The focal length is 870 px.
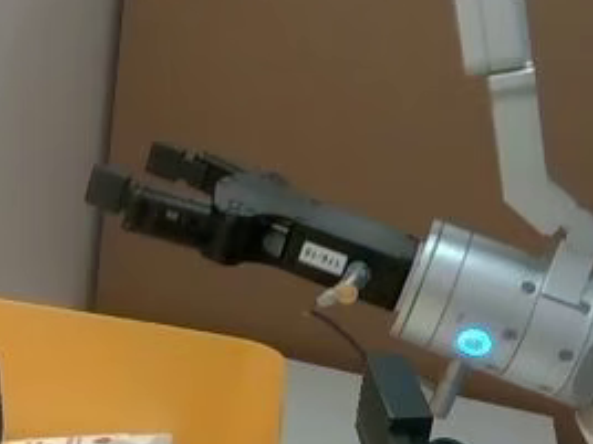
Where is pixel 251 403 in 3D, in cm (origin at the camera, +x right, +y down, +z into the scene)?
(-3.1, 11.8, 57.3)

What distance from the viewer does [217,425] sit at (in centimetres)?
58.7

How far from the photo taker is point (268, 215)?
1.297ft

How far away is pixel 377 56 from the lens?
2.795 feet

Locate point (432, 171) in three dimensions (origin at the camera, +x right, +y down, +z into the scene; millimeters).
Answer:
(125, -48, 855)

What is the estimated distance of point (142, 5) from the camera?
0.902 m

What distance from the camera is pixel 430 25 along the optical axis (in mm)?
836

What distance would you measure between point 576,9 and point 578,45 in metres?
0.031

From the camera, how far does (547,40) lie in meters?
0.812

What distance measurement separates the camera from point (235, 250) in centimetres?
38.9

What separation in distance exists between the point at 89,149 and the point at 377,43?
0.317 m

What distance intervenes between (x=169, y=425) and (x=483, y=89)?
437mm

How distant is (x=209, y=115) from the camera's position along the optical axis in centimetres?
90.2

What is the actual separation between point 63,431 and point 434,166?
0.439m

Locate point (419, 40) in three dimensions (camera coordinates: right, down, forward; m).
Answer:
(0.111, -0.169, 0.840)

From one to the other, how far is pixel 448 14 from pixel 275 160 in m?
0.213

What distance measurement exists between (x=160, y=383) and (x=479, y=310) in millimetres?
278

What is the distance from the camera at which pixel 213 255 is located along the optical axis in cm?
38.6
